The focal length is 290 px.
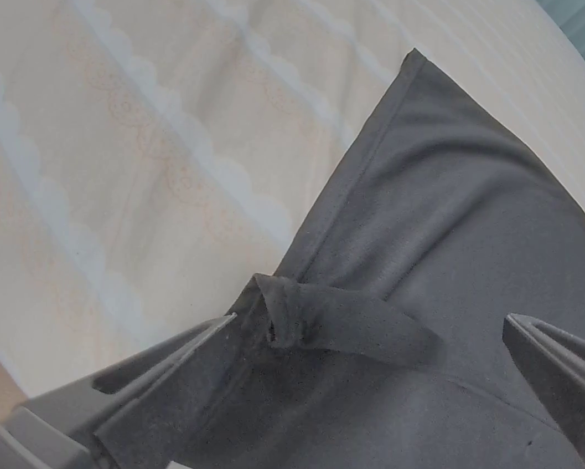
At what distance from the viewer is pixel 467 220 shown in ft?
0.59

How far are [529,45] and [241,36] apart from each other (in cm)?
56.6

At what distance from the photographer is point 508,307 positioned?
0.17 meters

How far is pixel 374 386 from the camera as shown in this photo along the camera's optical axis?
142 mm

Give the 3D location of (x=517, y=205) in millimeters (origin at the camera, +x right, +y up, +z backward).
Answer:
(195, 19, -202)

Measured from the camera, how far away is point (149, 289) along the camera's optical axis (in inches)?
5.12

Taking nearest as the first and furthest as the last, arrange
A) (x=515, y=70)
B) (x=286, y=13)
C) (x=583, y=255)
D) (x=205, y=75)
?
(x=205, y=75) < (x=286, y=13) < (x=583, y=255) < (x=515, y=70)

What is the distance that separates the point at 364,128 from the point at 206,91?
10.2 cm

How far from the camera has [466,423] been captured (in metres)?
0.15

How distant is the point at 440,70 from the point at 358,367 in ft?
0.85

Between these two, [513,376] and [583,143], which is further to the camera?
[583,143]

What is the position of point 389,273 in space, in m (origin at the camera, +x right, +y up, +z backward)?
(0.052, -0.023, -0.153)

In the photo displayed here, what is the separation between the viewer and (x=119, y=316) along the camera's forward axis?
12.5 centimetres

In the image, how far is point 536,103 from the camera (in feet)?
0.92

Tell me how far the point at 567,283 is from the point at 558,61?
0.61 metres

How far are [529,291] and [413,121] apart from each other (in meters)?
0.17

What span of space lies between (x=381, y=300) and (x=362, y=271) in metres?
0.02

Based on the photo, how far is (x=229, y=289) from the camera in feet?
0.45

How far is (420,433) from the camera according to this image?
14.0 centimetres

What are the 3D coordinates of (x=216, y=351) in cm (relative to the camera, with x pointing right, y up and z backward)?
(-2.4, -3.6, -9.0)

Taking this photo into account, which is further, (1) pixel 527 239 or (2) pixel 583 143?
(2) pixel 583 143

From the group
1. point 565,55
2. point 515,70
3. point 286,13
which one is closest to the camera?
point 286,13
